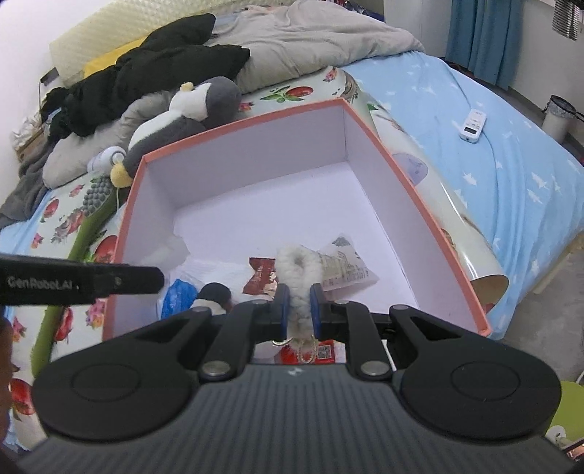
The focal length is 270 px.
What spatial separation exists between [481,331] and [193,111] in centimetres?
53.8

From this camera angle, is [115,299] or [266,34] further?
[266,34]

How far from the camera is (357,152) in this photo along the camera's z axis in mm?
366

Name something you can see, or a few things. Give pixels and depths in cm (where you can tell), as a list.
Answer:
- small gold chain [305,352]
- blue bag [179,295]: 27.2 cm
- red wrapper [261,279]: 29.2 cm
- woolly cream strip [298,272]
- printed packet [347,268]: 29.0 cm

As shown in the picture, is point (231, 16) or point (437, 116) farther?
point (231, 16)

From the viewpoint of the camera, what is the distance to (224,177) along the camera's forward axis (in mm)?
411

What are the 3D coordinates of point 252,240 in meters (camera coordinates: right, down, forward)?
(-0.060, 0.020, 0.370)

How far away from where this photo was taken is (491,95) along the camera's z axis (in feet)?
1.756

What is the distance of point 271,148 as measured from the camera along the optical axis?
0.391 m

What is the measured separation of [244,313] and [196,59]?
637 mm

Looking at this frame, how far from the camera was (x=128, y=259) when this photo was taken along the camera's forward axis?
26.0cm

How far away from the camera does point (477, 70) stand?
60.37 inches

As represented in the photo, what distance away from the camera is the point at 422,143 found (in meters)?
0.440

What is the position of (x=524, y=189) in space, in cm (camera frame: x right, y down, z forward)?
(38.6, -6.1, 33.5)

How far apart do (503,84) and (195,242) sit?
93.54 inches

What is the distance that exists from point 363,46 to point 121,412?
888mm

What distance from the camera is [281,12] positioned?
912mm

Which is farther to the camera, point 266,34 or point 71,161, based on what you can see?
point 266,34
